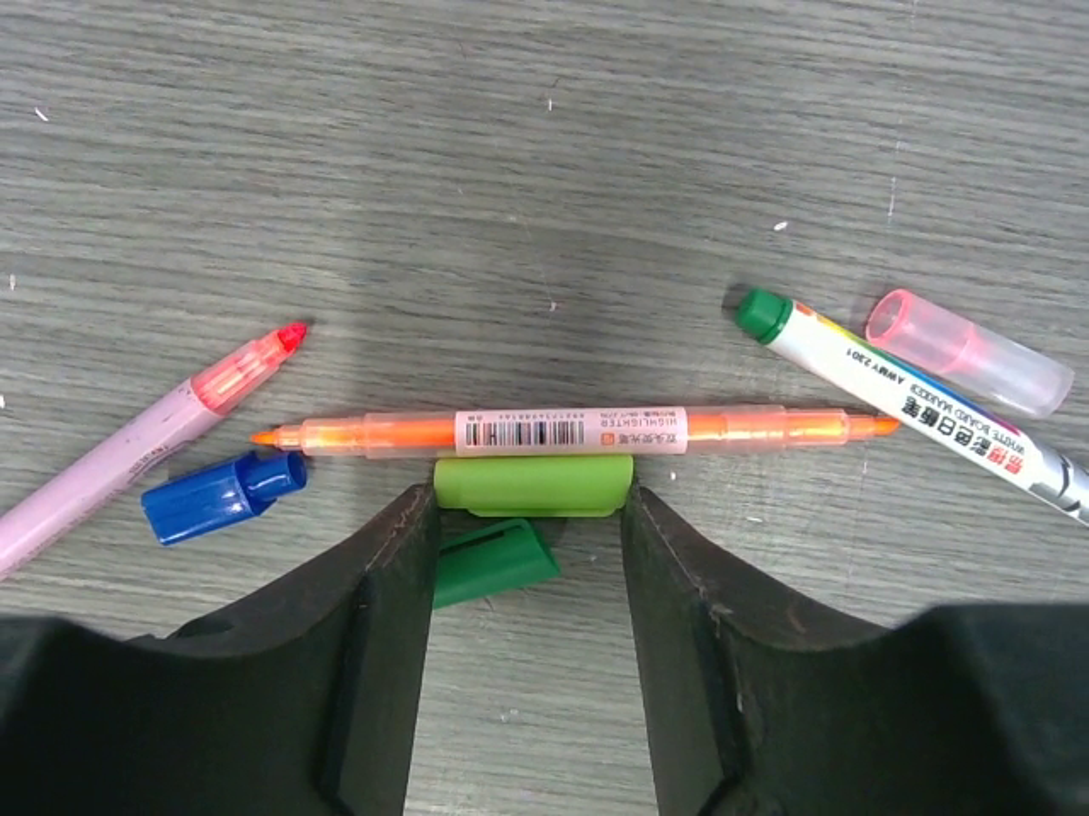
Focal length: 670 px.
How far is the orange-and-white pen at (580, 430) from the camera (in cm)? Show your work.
Actual size ≈ 13.8 cm
Endpoints: (254, 436), (897, 426)
Size in the image = √((897 - 254)² + (436 - 426)²) = 643 px
Distance = focal length × actual size / size in the image = 670 × 13.8 / 643 = 14.4 cm
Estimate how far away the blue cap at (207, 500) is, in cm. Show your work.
Actual size ≈ 3.4 cm
Endpoints: (149, 521), (305, 466)
Size in the image = √((305 - 149)² + (521 - 466)²) = 165 px
Distance = focal length × actual size / size in the image = 670 × 3.4 / 165 = 13.8 cm
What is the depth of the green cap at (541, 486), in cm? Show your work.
Actual size ≈ 4.1 cm
Endpoints: (434, 486), (628, 486)
Size in the image = 628 - 434 = 194 px
Distance = focal length × actual size / size in the image = 670 × 4.1 / 194 = 14.2 cm
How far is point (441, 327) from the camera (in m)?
0.144
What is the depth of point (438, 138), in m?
0.136
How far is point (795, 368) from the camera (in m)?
0.144
